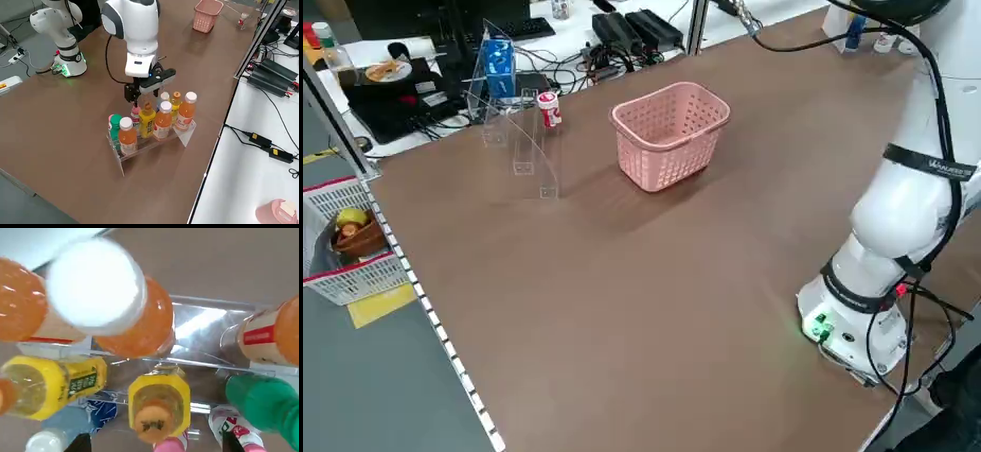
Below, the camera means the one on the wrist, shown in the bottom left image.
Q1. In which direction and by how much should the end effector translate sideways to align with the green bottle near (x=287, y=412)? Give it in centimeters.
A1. 10.7 right

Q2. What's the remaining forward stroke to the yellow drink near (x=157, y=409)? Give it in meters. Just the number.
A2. 0.012

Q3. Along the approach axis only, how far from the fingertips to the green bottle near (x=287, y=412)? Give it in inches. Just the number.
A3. 1.4

